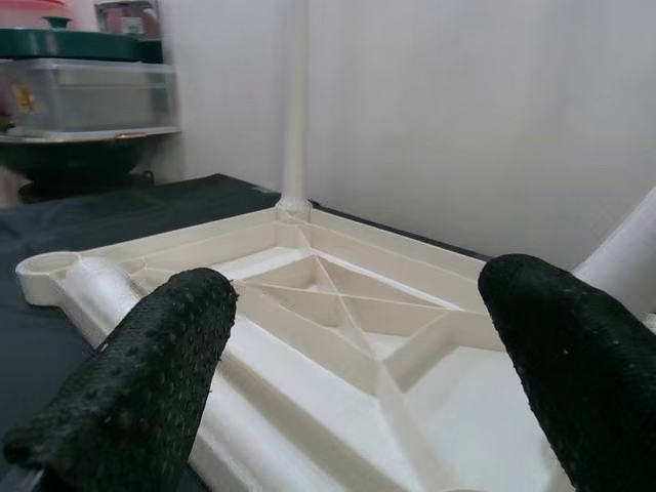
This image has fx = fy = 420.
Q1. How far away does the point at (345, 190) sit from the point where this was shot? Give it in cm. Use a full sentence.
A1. The point at (345, 190) has a depth from the camera of 70.1 cm.

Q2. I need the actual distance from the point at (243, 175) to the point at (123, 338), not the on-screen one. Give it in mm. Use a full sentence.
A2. A straight line from the point at (243, 175) to the point at (123, 338) would be 813 mm long.

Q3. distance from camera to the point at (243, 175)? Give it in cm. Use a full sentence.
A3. The depth of the point at (243, 175) is 85.1 cm.

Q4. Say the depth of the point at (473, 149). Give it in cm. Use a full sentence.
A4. The distance between the lens and the point at (473, 149) is 55.6 cm.

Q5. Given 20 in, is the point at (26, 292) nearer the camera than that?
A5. Yes.

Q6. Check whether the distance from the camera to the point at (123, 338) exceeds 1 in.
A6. Yes.

